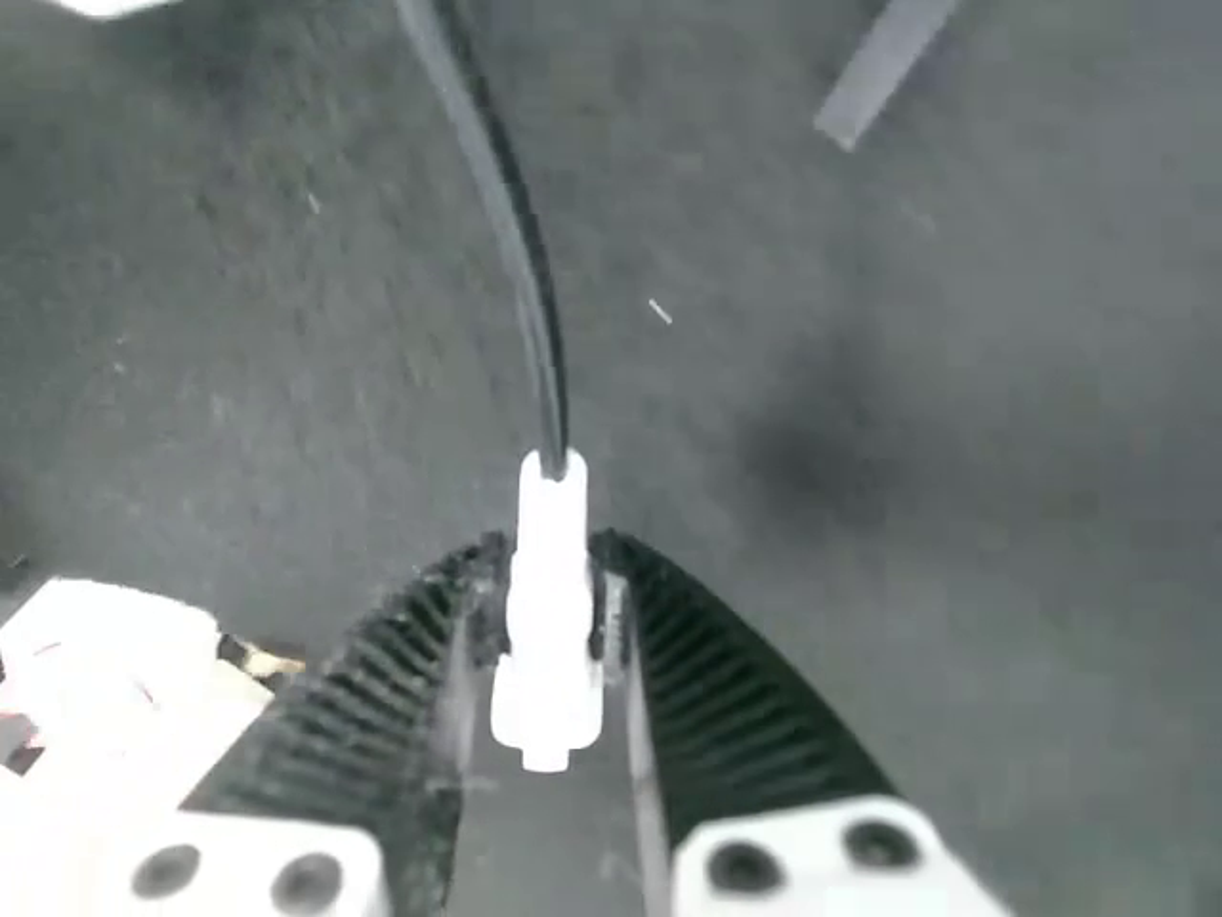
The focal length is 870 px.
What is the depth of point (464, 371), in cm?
15.9
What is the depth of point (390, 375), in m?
0.163
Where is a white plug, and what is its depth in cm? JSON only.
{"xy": [548, 679], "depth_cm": 12.4}
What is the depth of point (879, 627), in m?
0.178
